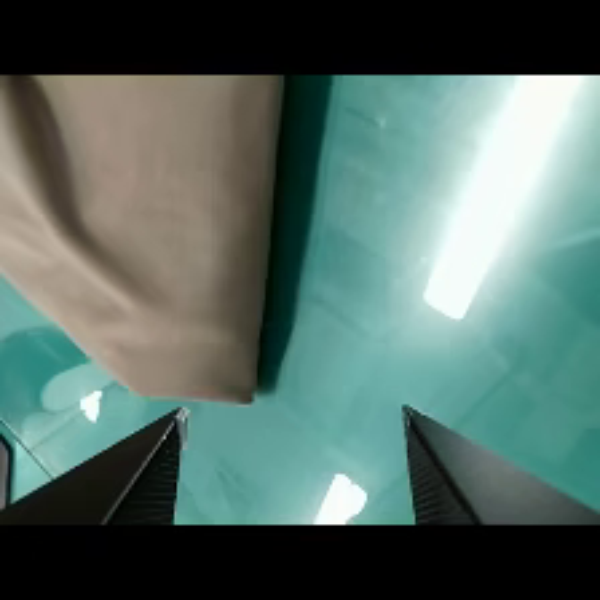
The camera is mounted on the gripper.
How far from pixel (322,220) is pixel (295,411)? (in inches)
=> about 3.7 in
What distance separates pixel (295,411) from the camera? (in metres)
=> about 0.292 m
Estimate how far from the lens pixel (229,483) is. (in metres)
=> about 0.347 m
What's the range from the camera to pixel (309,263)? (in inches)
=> about 10.2 in
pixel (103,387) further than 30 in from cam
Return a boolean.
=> false
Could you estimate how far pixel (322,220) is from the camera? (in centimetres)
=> about 24.8 cm
